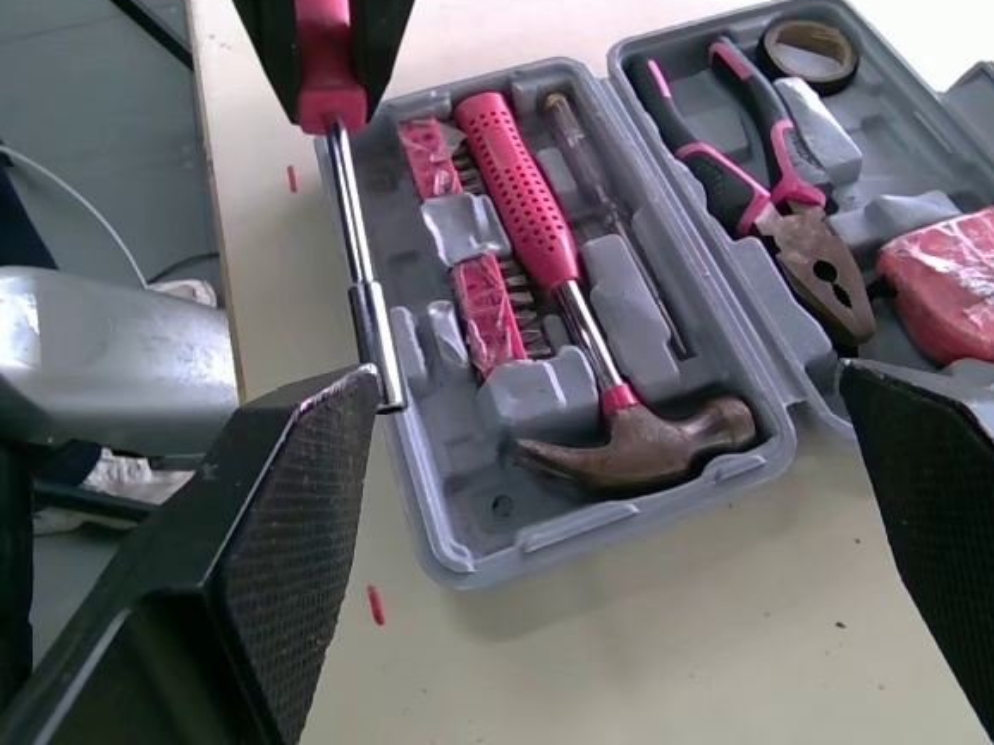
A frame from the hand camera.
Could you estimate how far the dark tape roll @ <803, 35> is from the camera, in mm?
307 mm
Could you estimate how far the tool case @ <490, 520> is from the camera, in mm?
206 mm
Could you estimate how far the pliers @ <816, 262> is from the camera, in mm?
240 mm
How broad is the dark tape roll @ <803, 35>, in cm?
4.3 cm
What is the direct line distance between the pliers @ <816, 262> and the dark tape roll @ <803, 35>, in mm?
131 mm
